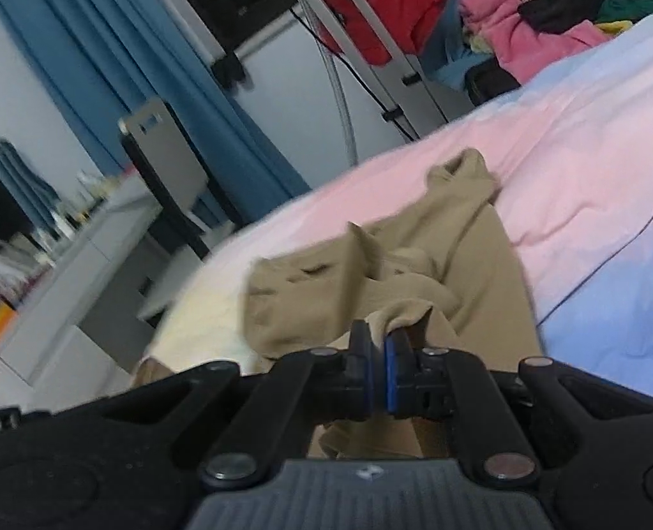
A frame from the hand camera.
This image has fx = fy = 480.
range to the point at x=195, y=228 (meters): 1.365
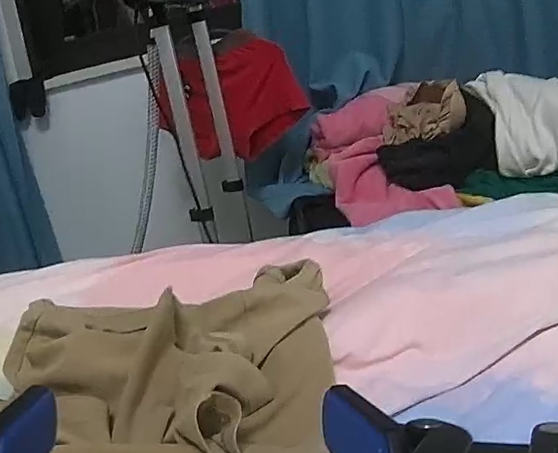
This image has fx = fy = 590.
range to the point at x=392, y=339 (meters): 0.437
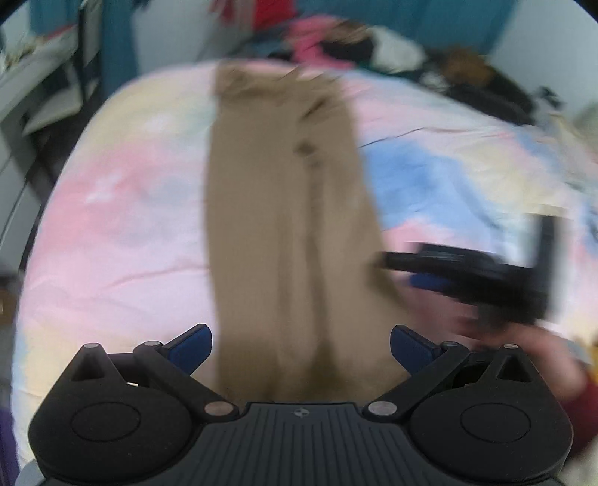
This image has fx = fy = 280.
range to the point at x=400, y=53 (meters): 0.933
